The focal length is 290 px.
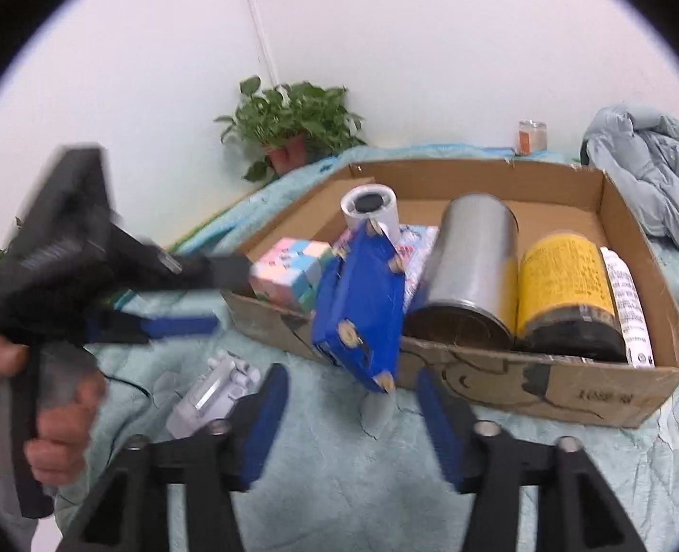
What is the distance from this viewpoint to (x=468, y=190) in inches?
16.63

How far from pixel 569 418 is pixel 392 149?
31.78 inches

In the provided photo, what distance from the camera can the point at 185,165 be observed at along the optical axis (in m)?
0.753

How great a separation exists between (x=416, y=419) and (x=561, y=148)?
34.42 inches

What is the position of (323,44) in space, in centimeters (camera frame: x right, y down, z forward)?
(-6.3, -78.1, 75.9)

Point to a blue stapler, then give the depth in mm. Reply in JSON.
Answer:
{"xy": [359, 305], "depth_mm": 164}

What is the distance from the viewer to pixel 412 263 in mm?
284

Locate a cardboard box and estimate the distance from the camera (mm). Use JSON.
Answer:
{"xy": [541, 387], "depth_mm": 136}

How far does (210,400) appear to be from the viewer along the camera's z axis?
24.1 centimetres

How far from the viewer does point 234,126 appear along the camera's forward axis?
83.4 cm

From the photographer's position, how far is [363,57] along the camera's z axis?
74.5cm

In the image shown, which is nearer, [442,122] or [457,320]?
[457,320]

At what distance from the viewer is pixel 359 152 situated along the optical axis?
0.795m

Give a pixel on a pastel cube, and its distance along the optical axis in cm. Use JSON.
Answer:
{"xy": [293, 267], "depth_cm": 23.5}

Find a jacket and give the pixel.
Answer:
(661, 176)

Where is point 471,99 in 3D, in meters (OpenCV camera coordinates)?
(0.377, -0.523, 0.683)

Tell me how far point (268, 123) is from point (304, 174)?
0.226 metres

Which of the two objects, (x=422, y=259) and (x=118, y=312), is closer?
(x=118, y=312)

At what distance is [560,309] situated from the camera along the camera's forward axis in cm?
13.3

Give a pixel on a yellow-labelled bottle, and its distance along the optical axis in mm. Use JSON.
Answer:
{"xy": [570, 291], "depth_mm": 137}

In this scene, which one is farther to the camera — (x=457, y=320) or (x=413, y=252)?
(x=413, y=252)

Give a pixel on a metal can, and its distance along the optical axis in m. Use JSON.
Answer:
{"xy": [469, 267], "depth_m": 0.189}

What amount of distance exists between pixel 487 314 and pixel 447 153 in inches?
26.39
